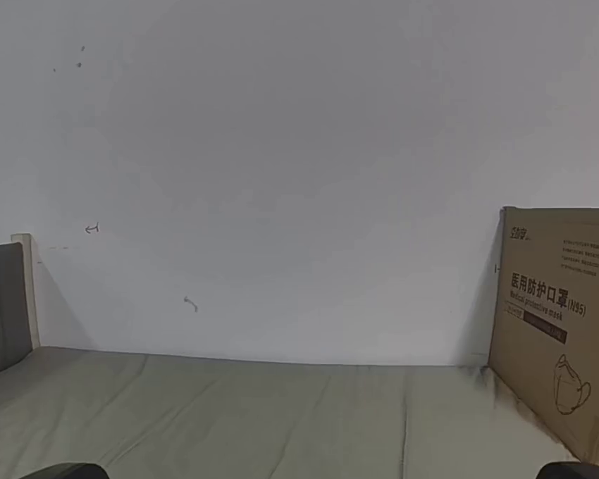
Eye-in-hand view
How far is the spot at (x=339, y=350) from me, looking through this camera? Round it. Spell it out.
One hundred fourteen centimetres.
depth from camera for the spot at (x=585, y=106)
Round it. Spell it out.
One hundred five centimetres.
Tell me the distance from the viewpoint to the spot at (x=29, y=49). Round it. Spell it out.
One hundred thirteen centimetres.
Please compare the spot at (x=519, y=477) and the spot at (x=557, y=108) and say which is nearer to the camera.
The spot at (x=519, y=477).
